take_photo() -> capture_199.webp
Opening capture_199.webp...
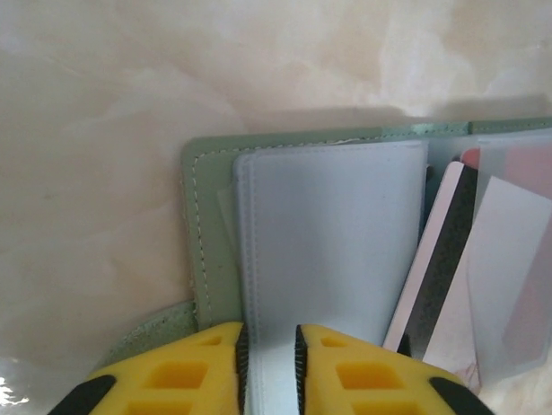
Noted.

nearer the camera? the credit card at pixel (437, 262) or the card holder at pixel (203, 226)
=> The card holder.
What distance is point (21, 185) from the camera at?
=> 72 mm.
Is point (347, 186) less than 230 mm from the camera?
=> Yes.
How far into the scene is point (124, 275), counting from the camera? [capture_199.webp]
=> 85 mm.
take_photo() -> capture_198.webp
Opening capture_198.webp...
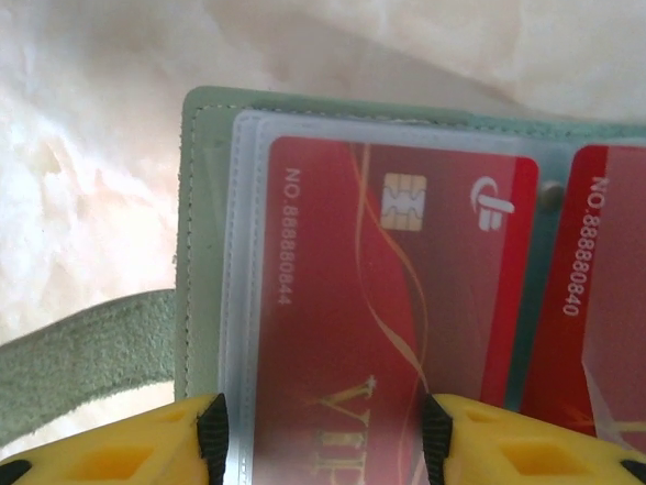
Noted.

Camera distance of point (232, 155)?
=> 87 mm.
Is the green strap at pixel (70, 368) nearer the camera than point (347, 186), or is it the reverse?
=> Point (347, 186).
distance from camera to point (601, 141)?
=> 91 mm.
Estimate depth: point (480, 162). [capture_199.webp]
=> 108 mm.
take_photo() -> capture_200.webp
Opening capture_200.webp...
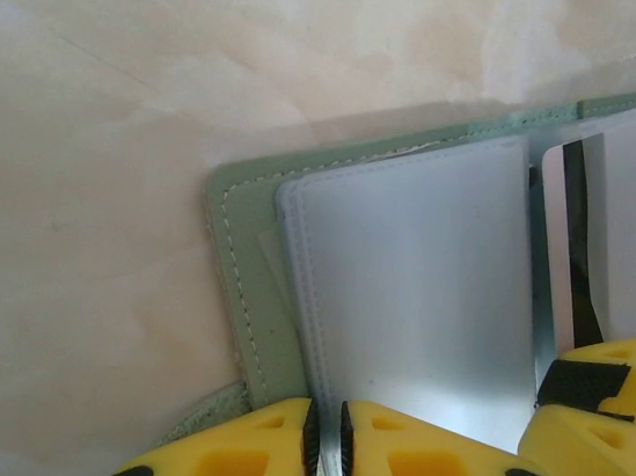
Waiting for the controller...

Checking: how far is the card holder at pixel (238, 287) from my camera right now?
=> 85 mm.
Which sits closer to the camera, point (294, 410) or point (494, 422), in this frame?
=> Point (294, 410).
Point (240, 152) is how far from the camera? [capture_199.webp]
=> 89 mm.
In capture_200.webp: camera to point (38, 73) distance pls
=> 68 mm.
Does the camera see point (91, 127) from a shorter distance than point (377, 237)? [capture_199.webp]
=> Yes.
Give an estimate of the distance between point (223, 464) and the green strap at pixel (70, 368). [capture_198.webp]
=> 93 mm.
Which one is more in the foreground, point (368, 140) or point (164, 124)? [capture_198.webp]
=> Point (368, 140).
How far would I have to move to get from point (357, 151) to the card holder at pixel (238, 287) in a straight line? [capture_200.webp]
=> 37 mm.
